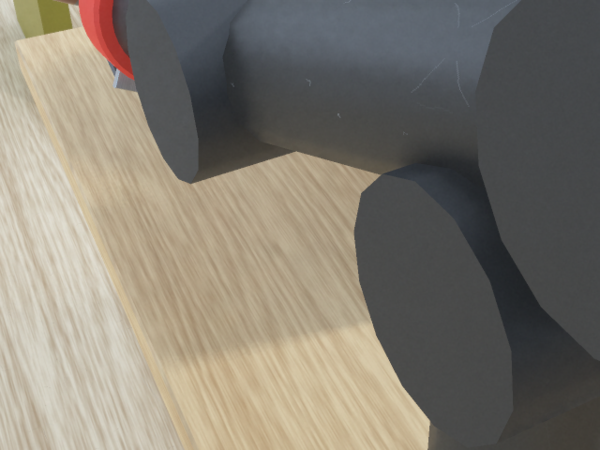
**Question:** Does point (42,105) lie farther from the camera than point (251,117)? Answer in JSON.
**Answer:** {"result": true}

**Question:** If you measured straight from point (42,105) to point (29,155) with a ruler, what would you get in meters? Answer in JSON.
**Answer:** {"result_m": 1.443}

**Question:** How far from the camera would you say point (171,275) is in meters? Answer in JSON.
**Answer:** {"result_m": 0.594}

